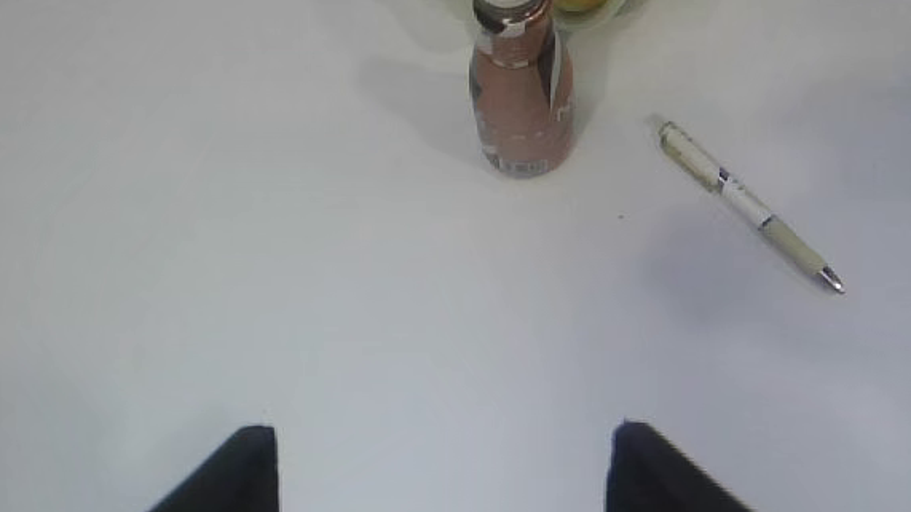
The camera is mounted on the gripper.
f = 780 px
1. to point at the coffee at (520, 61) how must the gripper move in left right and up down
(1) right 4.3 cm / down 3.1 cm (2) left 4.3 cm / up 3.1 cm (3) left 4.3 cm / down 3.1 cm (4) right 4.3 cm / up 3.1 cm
(4) right 4.3 cm / up 3.1 cm
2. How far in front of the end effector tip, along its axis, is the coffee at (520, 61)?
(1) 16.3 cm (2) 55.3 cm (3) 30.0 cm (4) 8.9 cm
(3) 30.0 cm
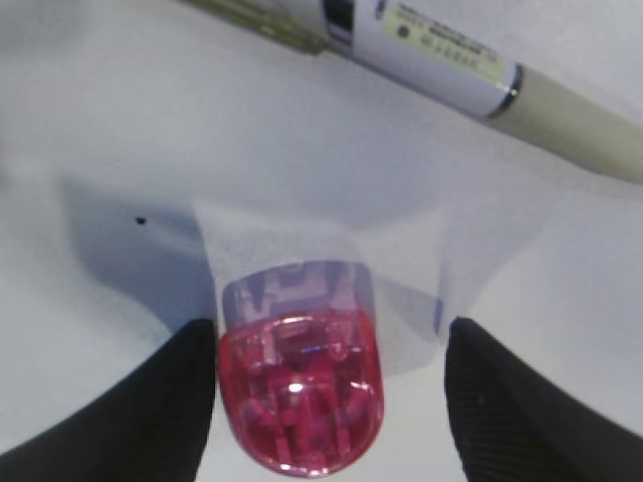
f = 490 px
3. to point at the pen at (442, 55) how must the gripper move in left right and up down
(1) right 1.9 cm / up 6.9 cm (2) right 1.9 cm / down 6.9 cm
(1) right 1.9 cm / up 6.9 cm
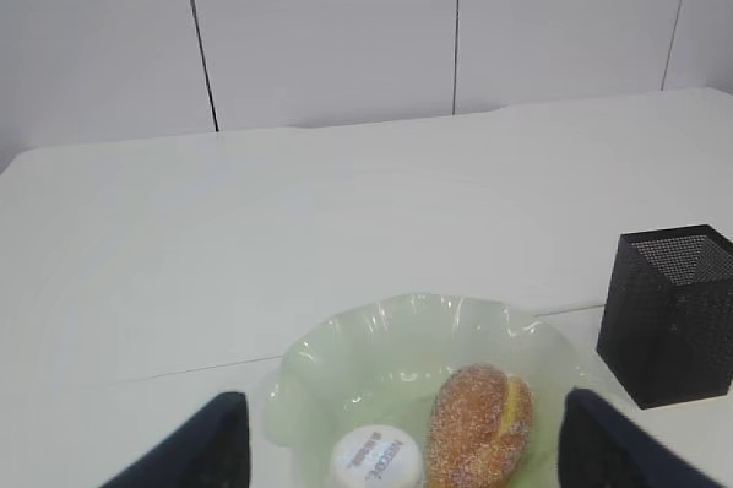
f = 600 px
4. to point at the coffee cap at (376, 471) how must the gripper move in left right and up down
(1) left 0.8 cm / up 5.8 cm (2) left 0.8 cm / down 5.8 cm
(2) left 0.8 cm / down 5.8 cm
